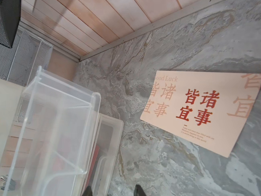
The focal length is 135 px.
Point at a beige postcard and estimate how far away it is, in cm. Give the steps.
Position in the image: (200, 110)
Endpoints: (155, 78), (247, 116)
Apparent size = √((247 − 155)² + (116 − 78)²) = 100 px
True size ≈ 14.6 cm
Distance from the camera = focal length × true size ÷ apparent size = 135 × 14.6 ÷ 100 = 19.7 cm
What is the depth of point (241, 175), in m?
0.142
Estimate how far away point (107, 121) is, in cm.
29.7
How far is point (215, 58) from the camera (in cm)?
18.9
